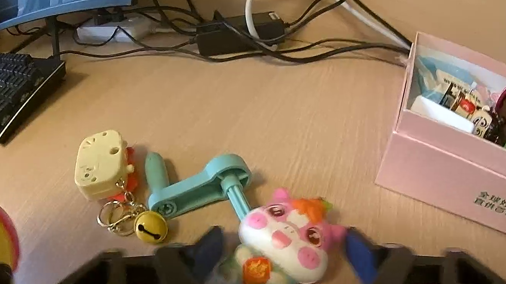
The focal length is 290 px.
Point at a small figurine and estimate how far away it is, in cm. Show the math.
Pixel: (288, 237)
Endpoints: (239, 227), (324, 272)
Size in the image = √((324 − 239)² + (272 − 227)²) = 96 px
True size ≈ 4.3 cm
Depth = focal length × true size / size in the image = 290 × 4.3 / 96 = 13.0 cm
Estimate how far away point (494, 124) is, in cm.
19.0
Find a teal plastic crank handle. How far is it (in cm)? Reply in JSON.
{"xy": [224, 177], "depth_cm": 17.4}
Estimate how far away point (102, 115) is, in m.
0.251
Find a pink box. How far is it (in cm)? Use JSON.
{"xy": [449, 169], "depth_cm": 16.0}
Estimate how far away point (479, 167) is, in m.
0.147
